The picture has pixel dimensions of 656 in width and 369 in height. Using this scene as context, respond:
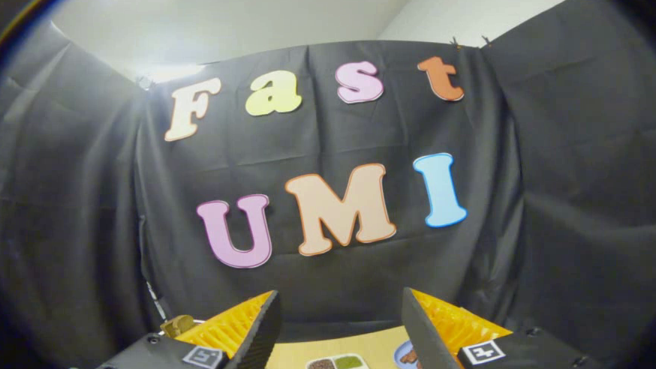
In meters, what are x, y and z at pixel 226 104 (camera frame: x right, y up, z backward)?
(-0.431, 0.386, -0.924)

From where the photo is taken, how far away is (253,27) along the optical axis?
1.717m

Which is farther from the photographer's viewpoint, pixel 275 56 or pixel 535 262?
pixel 275 56

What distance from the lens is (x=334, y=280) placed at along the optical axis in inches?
31.03

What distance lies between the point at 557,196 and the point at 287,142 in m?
1.028

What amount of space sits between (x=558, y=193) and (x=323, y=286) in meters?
0.941

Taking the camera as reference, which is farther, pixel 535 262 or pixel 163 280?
pixel 163 280

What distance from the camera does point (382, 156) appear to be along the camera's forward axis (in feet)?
2.796

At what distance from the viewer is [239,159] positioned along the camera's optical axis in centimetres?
87.8

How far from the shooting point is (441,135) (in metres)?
0.859

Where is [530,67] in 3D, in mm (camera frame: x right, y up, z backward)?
(790, 570, -617)

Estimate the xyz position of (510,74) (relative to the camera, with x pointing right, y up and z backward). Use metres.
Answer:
(0.778, 0.576, -0.748)

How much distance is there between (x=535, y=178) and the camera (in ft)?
2.290

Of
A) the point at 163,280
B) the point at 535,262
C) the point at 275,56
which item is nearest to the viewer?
the point at 535,262

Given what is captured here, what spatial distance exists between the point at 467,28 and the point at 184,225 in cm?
178.9

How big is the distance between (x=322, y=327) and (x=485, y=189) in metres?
0.844

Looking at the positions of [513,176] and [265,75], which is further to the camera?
[265,75]

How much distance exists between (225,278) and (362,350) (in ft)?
1.857

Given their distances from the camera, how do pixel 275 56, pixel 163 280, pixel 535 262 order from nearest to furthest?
1. pixel 535 262
2. pixel 163 280
3. pixel 275 56

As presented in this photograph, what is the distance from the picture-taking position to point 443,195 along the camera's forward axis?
810 millimetres

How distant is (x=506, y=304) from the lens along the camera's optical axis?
0.697 meters

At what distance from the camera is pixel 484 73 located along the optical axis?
84.9 centimetres

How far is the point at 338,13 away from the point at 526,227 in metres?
2.371
